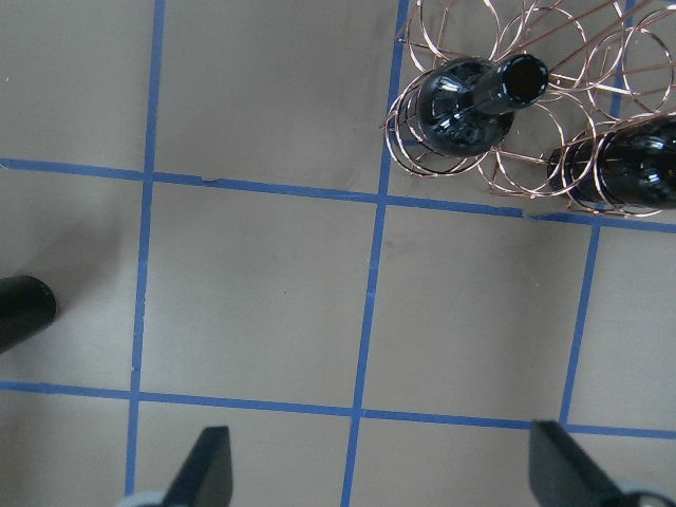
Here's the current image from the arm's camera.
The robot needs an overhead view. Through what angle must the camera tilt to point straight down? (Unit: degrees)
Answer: 8
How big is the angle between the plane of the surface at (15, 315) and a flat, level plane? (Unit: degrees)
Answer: 84
